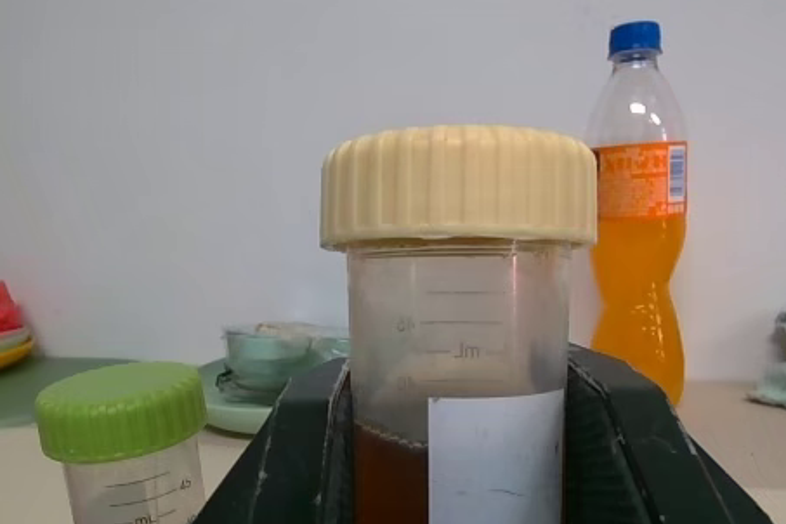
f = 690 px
Q1. If the arm drove the camera straight at either of the cream cap at pixel [432, 183] or the green cap at pixel [108, 413] at the same speed, which would leave less time to stop before impact?
A1. The cream cap

Q2. If an editor dragged the two together until they overlapped, respecting occlusion by depth, which of the green cap at pixel [108, 413] or the cream cap at pixel [432, 183] would stay fully visible?
A2. The cream cap

Q3. Which would a vertical shutter slit moving right-to-left across the frame expose first, the cream cap at pixel [432, 183] or the green cap at pixel [108, 413]?
A3. The cream cap

Q4. With the origin at the cream cap at pixel [432, 183] and x increasing to the right in the image, is the green cap at pixel [108, 413]'s x coordinate positive or negative?
A4. Negative

Q5. Viewing this photo on a small screen that starts at the top and scrolls down, which of the cream cap at pixel [432, 183] or the green cap at pixel [108, 413] comes into view first?
A5. The cream cap

